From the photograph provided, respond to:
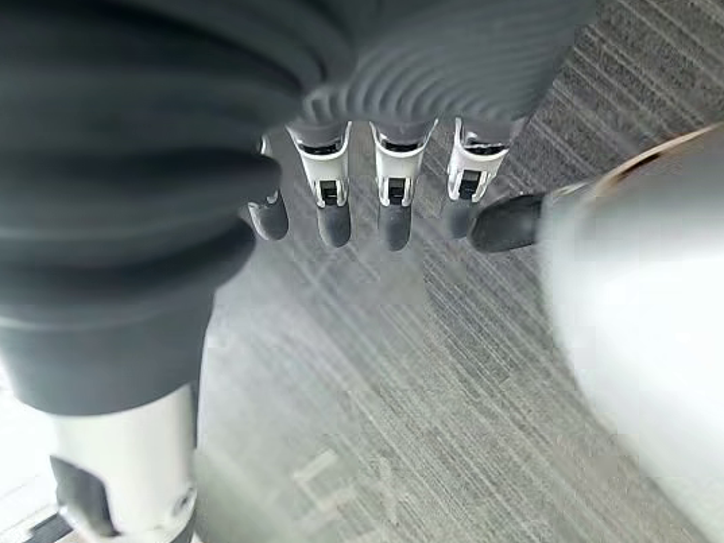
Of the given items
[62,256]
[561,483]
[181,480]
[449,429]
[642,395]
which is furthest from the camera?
[449,429]

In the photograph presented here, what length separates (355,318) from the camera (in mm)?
982

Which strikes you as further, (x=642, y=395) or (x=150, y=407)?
(x=642, y=395)

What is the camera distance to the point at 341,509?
1.293m

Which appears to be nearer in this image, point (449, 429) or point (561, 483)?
point (561, 483)

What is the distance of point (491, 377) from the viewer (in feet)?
2.592

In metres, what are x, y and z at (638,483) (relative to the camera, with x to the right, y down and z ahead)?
(0.449, 0.345, 0.669)

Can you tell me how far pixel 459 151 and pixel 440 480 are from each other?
0.981 m

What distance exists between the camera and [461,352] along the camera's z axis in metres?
0.815

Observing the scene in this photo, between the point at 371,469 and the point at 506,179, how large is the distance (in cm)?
84.2

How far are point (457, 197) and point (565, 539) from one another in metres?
0.890

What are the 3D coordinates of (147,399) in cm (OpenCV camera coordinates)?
(-3.0, 1.8, 5.9)

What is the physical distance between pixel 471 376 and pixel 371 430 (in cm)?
38.0

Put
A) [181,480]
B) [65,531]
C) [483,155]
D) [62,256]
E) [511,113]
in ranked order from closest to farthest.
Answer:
[62,256] < [181,480] < [511,113] < [483,155] < [65,531]

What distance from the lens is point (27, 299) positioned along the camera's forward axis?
0.154ft

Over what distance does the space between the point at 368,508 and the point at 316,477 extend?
220 millimetres

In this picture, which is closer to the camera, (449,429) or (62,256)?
(62,256)

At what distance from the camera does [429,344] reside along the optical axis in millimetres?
861

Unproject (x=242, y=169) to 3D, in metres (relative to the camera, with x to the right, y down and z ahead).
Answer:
(-0.017, -0.015, 0.063)

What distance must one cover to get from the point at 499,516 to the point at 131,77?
3.433 ft

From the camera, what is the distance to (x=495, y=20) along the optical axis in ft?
0.250

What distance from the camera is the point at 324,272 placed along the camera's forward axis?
100.0 cm

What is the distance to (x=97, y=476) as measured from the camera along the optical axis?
5.9 centimetres
